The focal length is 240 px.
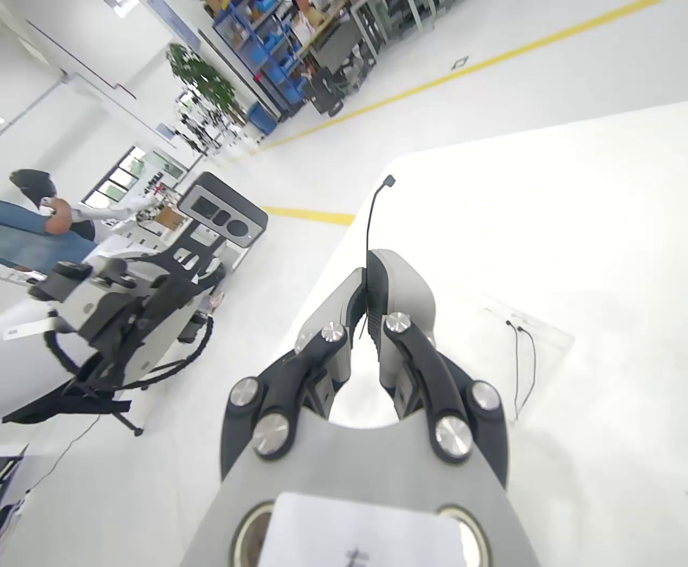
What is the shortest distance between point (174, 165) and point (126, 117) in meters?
1.11

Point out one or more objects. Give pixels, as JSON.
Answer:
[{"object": "zip tie", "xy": [371, 216]}]

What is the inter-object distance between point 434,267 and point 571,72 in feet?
5.73

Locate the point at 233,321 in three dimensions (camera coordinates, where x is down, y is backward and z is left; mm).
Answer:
(489, -2064, 1138)

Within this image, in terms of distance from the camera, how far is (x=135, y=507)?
1511mm

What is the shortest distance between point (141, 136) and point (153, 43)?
1.81 meters

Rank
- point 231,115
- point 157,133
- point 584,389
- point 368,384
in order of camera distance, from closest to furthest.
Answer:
point 584,389 < point 368,384 < point 231,115 < point 157,133

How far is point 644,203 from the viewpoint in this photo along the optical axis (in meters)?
0.25

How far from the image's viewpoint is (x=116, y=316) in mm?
200

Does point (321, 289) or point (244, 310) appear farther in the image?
point (244, 310)

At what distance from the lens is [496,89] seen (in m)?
1.59

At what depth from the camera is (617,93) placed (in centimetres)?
108.2

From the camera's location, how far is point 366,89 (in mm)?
3116

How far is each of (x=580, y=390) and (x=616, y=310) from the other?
81 millimetres

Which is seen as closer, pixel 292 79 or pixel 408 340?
pixel 408 340

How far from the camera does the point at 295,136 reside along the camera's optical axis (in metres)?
3.88

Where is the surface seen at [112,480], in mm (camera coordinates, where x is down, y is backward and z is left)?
(1655, -1826, 1939)

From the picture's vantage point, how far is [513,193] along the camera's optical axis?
1.120 feet
